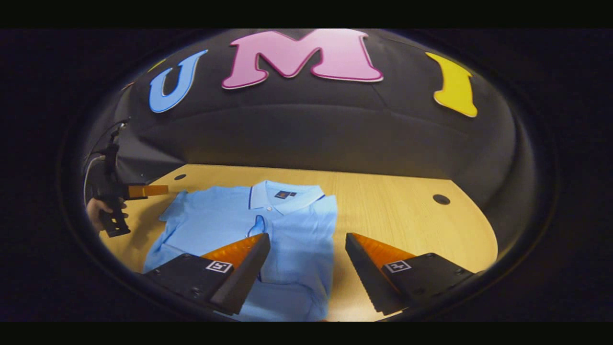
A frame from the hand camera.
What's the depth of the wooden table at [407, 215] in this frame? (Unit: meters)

Around 0.260 m.

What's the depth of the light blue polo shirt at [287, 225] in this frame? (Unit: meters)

Around 0.251 m.

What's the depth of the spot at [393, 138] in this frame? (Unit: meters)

Around 0.318 m.

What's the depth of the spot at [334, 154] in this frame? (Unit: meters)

Around 0.398 m.

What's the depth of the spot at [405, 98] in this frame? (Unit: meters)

Around 0.210 m.

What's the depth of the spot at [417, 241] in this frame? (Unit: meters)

Around 0.190 m.

